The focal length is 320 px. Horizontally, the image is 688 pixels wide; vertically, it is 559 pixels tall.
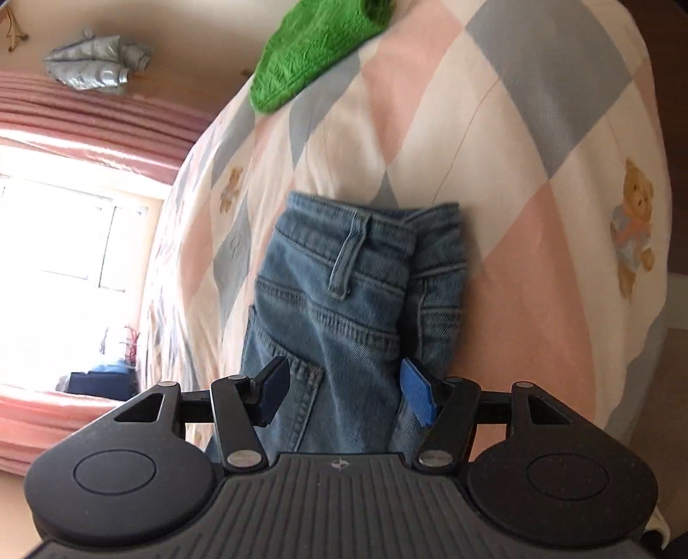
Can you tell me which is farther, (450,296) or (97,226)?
(97,226)

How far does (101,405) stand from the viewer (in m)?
1.450

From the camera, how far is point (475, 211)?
0.625 ft

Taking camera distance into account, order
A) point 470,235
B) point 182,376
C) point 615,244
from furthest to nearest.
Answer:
point 182,376
point 470,235
point 615,244

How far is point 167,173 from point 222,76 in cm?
74.6

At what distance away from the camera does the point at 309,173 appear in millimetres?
347

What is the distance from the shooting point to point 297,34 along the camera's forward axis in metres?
0.405

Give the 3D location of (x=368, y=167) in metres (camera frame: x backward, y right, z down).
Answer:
(-0.278, 0.022, -0.102)

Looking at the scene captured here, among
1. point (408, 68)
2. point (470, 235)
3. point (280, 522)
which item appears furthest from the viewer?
point (408, 68)

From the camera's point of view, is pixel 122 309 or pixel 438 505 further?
pixel 122 309

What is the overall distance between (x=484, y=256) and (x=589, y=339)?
82 mm

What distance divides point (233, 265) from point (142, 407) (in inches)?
16.62

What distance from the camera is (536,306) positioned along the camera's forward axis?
15.5cm

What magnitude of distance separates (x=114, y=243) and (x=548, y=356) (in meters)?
2.932

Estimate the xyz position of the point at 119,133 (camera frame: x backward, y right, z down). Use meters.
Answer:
(-1.380, -1.292, -0.861)

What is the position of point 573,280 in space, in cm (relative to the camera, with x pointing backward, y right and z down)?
(-14.3, 12.6, -0.1)

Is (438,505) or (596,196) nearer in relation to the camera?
(438,505)

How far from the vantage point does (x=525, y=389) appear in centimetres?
8.2

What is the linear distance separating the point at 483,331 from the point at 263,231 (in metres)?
0.324

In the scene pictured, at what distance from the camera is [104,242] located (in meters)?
2.140

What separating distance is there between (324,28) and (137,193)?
2.528m

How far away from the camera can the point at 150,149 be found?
1522 millimetres

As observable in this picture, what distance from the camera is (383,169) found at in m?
0.263
